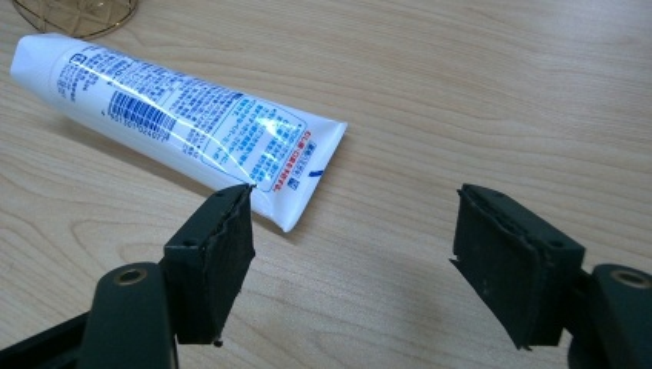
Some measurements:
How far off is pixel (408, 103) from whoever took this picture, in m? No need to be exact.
0.18
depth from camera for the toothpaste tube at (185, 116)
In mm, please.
142
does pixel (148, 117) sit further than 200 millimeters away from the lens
no
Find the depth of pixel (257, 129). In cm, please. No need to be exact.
15
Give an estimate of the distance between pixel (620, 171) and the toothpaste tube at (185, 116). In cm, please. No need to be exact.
20
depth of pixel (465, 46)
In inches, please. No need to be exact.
8
